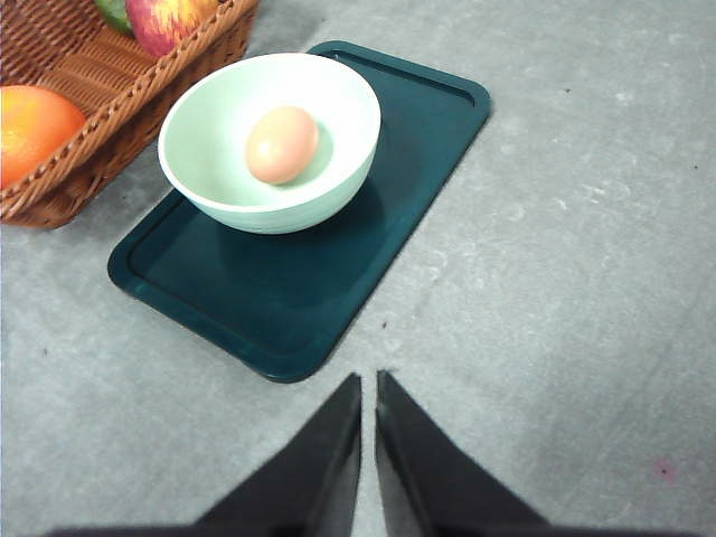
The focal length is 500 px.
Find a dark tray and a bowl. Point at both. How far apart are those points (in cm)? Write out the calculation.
Dark tray: at (274, 299), depth: about 31.0 cm
Bowl: at (207, 125), depth: about 33.3 cm
Gap in the image plane: about 12.2 cm
Depth gap = 33.3 - 31.0 = 2.3 cm
Total distance = sqrt(gap in the image plane^2 + depth gap^2) = sqrt(12.2^2 + 2.3^2) = 12.4 cm
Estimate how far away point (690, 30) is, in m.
0.41
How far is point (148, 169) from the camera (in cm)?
38.0
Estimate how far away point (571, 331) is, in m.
0.29
